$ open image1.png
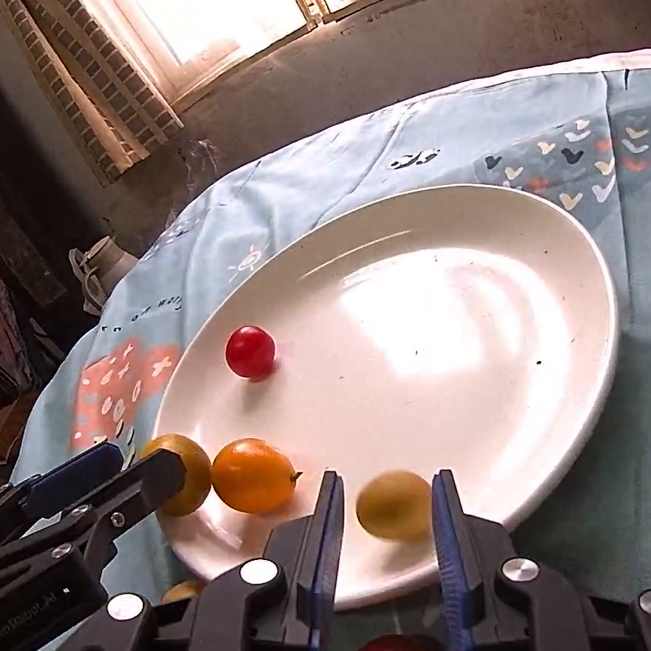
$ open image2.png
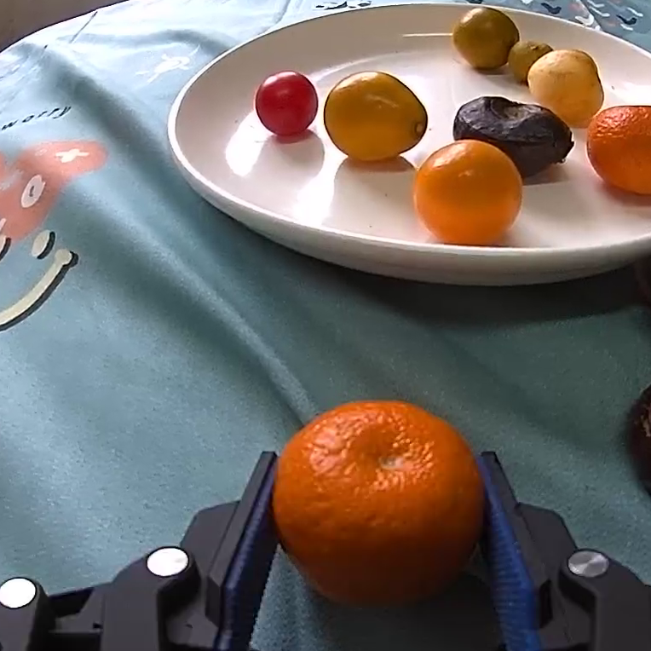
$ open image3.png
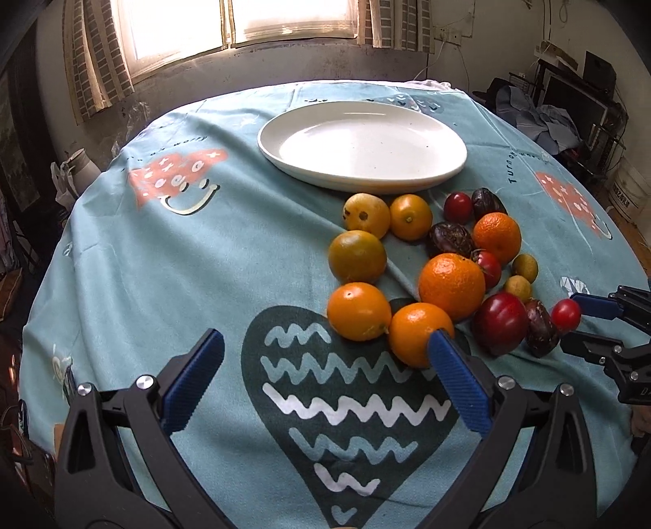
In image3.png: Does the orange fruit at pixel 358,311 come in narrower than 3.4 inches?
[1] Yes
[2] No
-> 1
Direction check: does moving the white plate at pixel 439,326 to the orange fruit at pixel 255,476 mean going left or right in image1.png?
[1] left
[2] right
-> 1
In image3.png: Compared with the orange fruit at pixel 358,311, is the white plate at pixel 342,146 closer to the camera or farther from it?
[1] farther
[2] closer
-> 1
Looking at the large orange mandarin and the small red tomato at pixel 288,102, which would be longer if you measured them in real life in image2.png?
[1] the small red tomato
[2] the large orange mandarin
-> 2
